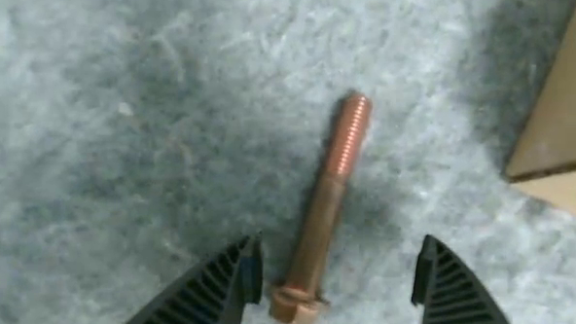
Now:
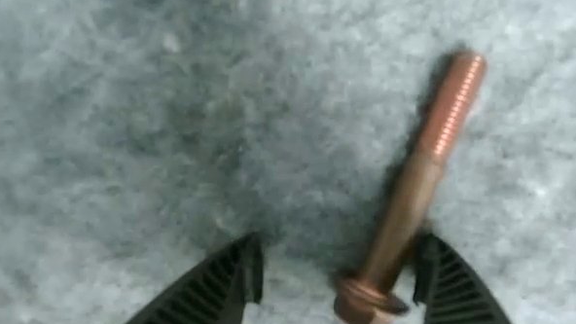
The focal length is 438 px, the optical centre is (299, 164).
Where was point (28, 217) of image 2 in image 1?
[12, 261]
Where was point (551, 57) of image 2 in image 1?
[421, 93]
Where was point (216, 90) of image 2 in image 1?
[160, 141]
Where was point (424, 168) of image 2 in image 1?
[332, 188]
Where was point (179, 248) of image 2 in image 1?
[139, 276]
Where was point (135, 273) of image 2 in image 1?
[102, 301]
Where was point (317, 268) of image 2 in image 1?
hidden
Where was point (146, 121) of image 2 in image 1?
[107, 171]
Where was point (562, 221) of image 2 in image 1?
[452, 220]
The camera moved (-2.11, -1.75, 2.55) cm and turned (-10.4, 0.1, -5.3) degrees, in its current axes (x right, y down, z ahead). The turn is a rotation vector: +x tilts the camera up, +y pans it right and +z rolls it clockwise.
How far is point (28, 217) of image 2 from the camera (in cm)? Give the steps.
In image 1: (12, 261)
Lens distortion: small
Without the rotation = (12, 261) rotated by (10.4, -0.1, 5.3) degrees = (12, 154)
Parallax in y = 154 - 217 = -63 px
Pixels from centre = 154 - 164 = -10 px
Depth = (focal length * move down - pixels from centre * move ahead) / parallax = (438 * (-1.75) - (-10) * 2.55) / (-63) = (-766.5 - (-25.5)) / (-63) = -741 / (-63) = 11.8 cm
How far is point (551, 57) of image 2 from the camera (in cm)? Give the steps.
In image 1: (421, 93)
Lens distortion: small
Without the rotation = (421, 93) rotated by (10.4, -0.1, 5.3) degrees = (436, 21)
Parallax in x = 436 - 551 = -115 px
Pixels from centre = 436 - 299 = 137 px
Depth = (focal length * move right - pixels from centre * move ahead) / parallax = (438 * (-2.11) - 137 * 2.55) / (-115) = (-924.18 - 349.35) / (-115) = -1273.53 / (-115) = 11.1 cm
